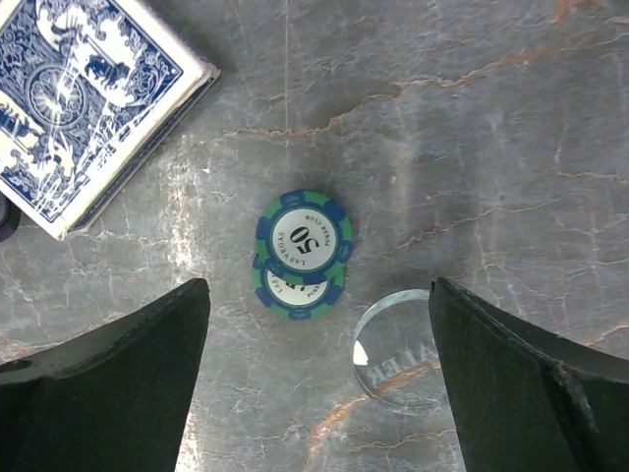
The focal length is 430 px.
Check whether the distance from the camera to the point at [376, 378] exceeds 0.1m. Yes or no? yes
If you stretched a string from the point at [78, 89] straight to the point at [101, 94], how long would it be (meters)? I'd say 0.009m.
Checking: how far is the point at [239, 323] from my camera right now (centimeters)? Roughly 19.3cm from the viewpoint.
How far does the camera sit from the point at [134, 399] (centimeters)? Somewhere near 8.9cm.
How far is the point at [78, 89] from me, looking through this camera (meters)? Its depth is about 0.152m.
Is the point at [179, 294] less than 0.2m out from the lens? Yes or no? yes
